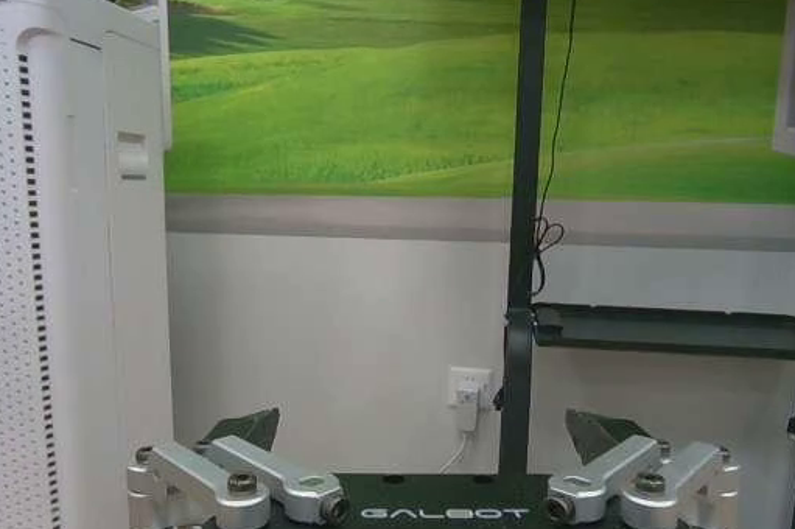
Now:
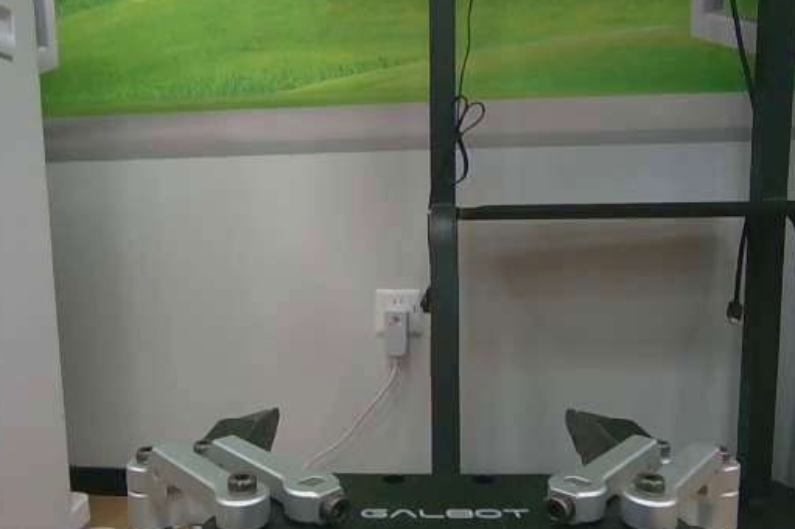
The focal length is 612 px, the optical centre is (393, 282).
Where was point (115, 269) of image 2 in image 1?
[215, 330]
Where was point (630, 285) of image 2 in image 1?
[694, 381]
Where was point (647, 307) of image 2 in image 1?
[710, 402]
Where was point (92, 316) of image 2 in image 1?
[193, 369]
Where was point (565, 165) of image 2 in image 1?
[638, 265]
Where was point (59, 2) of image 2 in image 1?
[175, 90]
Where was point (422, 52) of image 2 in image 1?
[507, 151]
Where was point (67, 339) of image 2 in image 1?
[170, 388]
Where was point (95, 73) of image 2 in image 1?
[204, 155]
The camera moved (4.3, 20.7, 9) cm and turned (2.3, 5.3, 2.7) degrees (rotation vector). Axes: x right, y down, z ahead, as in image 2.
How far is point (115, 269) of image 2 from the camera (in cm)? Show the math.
Same point in image 1: (215, 330)
Lens distortion: small
Corrected for the turn = (215, 330) rotated by (-2.3, -5.3, -2.7) degrees = (154, 367)
Parallax in y = 367 - 269 = 98 px
Pixels from centre = 367 - 282 = 85 px
Depth = (focal length * move down - pixels from centre * move ahead) / parallax = (612 * 20.7 - 85 * 9) / 98 = (12668.4 - 765) / 98 = 11903.4 / 98 = 121.5 cm
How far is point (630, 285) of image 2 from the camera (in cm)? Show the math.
Same point in image 1: (694, 381)
Lens distortion: small
Corrected for the turn = (694, 381) rotated by (-2.3, -5.3, -2.7) degrees = (633, 389)
Parallax in y = 389 - 285 = 104 px
Pixels from centre = 389 - 282 = 107 px
Depth = (focal length * move down - pixels from centre * move ahead) / parallax = (612 * 20.7 - 107 * 9) / 104 = (12668.4 - 963) / 104 = 11705.4 / 104 = 112.6 cm
